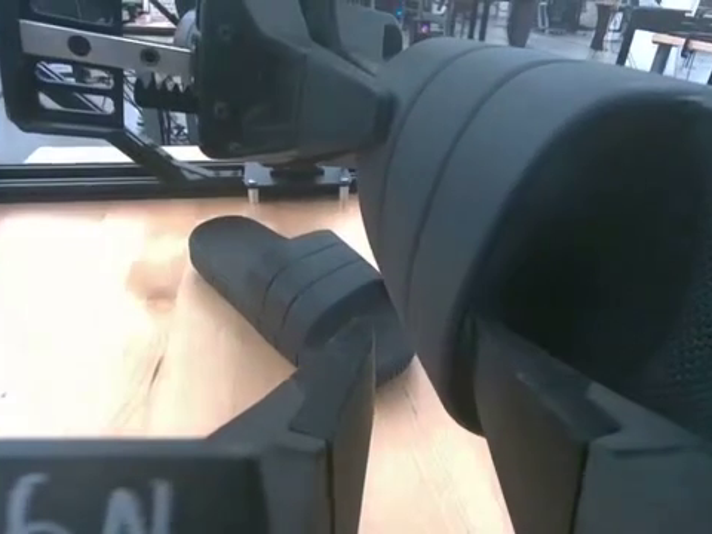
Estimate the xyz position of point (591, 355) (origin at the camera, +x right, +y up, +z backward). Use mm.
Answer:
(59, -22, -118)

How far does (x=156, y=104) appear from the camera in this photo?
0.178 m

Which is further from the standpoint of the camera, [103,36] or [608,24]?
[608,24]

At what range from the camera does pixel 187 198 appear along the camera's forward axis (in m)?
0.570

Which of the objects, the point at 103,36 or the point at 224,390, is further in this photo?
the point at 224,390

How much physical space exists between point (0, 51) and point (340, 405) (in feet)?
0.539

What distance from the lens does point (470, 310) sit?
0.102m

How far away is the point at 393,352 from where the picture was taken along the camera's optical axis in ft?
1.059

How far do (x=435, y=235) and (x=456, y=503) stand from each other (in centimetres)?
20.3

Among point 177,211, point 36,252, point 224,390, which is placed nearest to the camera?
point 224,390

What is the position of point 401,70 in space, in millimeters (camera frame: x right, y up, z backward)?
(13, 55, -136)

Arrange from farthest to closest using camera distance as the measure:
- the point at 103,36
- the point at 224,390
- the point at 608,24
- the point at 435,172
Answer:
1. the point at 608,24
2. the point at 224,390
3. the point at 103,36
4. the point at 435,172

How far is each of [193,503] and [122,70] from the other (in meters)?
0.174

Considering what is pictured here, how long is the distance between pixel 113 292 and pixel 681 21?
324.1 centimetres

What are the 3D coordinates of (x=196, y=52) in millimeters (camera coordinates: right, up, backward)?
(-53, 72, -165)

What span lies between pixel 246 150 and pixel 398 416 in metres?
0.203

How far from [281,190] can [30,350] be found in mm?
303

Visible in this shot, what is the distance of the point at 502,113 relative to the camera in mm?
102

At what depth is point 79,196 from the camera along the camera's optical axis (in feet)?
1.804

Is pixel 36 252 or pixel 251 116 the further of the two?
pixel 36 252

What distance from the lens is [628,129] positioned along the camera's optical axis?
95mm

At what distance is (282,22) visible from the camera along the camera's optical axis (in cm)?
15.5

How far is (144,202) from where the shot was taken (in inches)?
21.88
